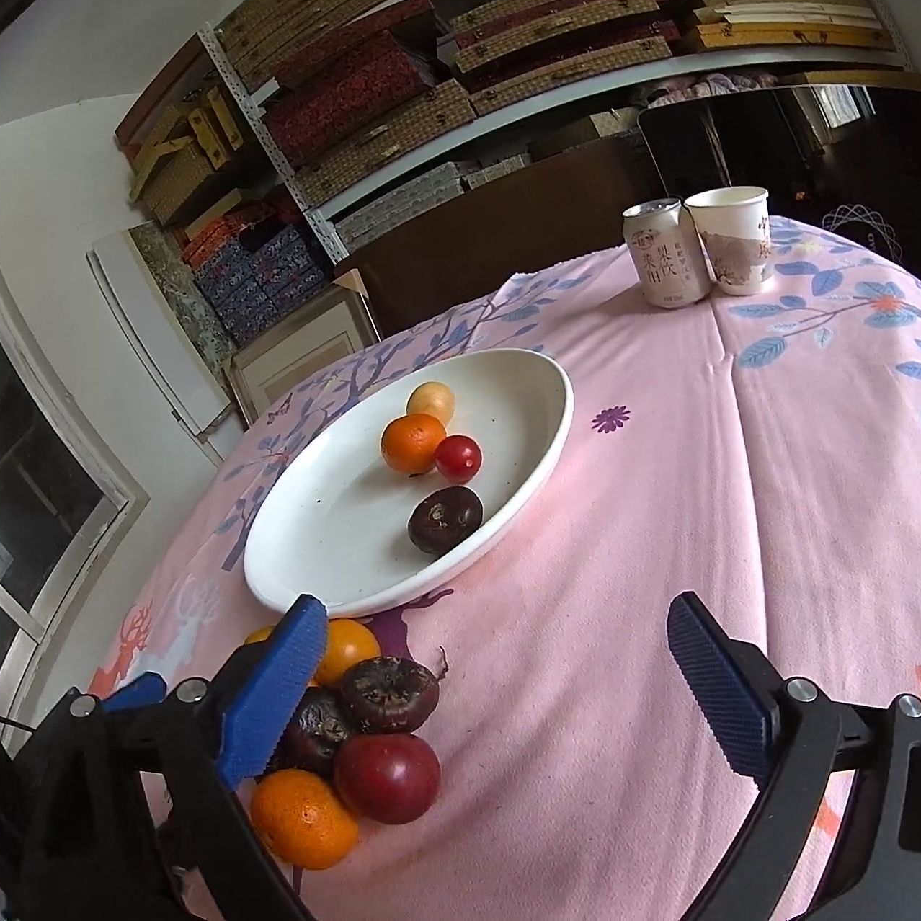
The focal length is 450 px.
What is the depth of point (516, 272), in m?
1.081
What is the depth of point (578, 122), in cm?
86.4
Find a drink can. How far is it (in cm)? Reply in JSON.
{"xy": [664, 254], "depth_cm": 31.3}
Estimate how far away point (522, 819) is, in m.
0.123
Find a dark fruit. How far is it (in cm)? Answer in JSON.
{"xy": [445, 518], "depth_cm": 22.5}
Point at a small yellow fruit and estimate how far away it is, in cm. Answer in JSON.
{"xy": [430, 401], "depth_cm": 32.2}
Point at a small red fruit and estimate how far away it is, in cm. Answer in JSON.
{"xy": [459, 457], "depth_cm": 26.5}
